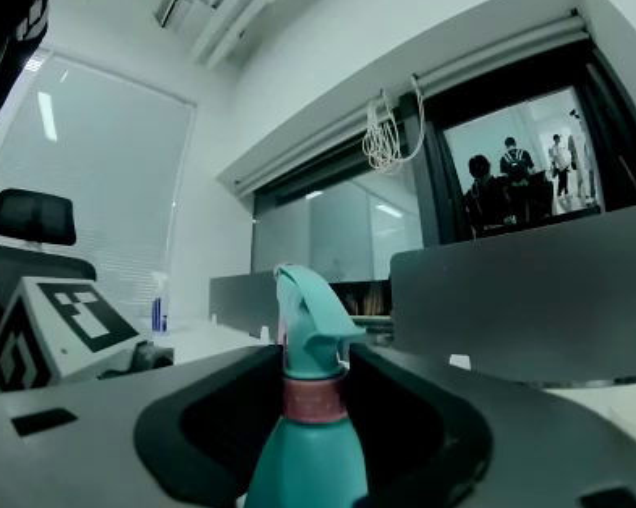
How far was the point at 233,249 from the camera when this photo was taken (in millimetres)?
1761

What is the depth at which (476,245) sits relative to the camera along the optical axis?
37.4cm

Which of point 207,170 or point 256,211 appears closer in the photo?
point 207,170

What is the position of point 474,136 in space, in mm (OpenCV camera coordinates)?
(723, -521, 932)

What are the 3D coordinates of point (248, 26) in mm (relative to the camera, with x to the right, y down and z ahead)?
(-585, -1876, 1501)

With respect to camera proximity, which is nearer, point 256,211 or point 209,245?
point 209,245

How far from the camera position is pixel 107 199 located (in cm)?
119.3

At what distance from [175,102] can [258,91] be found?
65.7 cm

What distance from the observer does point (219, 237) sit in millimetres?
1682

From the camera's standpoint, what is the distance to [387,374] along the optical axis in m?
0.076

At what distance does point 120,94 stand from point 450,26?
6.335 ft

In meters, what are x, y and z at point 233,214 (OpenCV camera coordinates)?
(-0.633, -0.291, 1.766)

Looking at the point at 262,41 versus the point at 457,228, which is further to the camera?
the point at 262,41

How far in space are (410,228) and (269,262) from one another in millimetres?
1062

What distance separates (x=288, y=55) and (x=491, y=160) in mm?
1278

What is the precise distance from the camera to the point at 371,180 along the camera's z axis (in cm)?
129.0

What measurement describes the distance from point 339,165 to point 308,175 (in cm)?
26.7

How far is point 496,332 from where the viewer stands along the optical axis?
341 mm

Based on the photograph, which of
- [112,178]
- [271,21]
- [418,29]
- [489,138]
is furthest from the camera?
[271,21]

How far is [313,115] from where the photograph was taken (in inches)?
41.32

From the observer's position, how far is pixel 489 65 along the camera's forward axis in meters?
0.621

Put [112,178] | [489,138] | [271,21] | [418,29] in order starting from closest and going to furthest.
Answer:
[418,29], [489,138], [112,178], [271,21]

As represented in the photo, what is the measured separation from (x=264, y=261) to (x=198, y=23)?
2013 mm
